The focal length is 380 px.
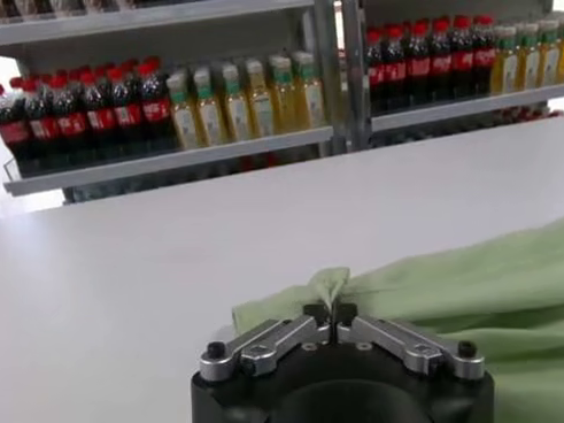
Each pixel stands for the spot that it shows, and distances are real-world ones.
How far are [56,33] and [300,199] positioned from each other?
0.840 metres

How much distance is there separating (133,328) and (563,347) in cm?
28.8

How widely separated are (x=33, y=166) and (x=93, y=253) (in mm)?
795

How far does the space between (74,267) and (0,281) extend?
68mm

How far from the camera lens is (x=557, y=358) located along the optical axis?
220 mm

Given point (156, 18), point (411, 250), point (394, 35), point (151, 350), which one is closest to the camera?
point (151, 350)

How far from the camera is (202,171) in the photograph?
1.313 m

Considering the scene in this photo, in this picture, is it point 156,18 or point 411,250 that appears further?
point 156,18

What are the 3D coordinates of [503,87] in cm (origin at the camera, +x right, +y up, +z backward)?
(68.1, 37.9, -112.2)

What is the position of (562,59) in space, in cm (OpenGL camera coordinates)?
(86.7, 47.1, -111.7)

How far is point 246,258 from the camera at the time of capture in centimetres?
34.8

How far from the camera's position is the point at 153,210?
1.580 feet

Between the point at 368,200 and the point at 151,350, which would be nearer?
the point at 151,350

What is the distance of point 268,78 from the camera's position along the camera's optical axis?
1.077m

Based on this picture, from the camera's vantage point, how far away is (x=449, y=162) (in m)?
0.486

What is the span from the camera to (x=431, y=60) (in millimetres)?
1077

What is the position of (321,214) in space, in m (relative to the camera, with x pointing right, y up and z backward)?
(0.042, -0.003, -0.406)

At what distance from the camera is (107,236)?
17.11 inches

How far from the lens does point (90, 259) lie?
0.392 metres

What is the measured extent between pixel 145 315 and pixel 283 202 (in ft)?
0.685

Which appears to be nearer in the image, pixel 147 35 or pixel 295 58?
pixel 295 58

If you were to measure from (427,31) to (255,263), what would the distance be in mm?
1058

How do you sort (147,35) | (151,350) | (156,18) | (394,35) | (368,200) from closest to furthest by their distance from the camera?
(151,350) < (368,200) < (156,18) < (394,35) < (147,35)
